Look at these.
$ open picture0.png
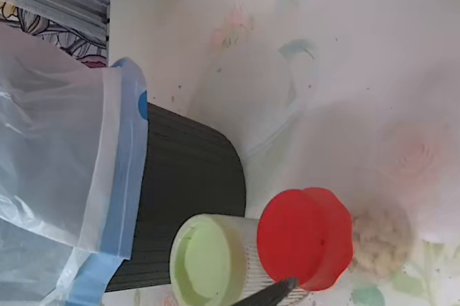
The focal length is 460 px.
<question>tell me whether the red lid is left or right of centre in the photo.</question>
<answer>Right.</answer>
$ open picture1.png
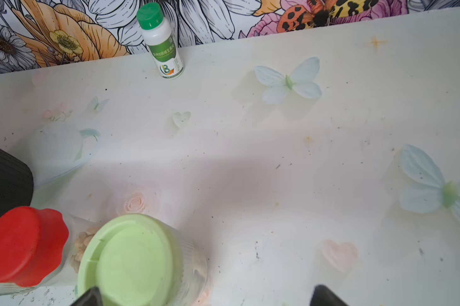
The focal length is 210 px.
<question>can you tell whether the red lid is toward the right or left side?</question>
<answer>Left.</answer>
